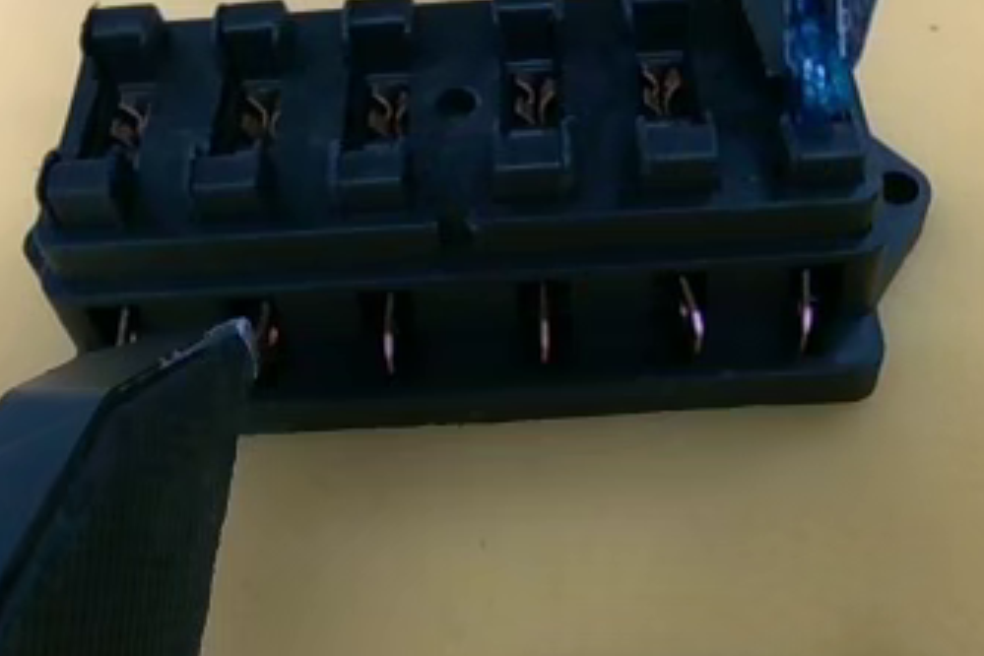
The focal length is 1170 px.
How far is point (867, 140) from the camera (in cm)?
11.8
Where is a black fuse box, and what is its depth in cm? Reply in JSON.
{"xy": [524, 202], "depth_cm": 12.2}
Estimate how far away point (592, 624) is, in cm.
12.2
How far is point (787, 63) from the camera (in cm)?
12.2
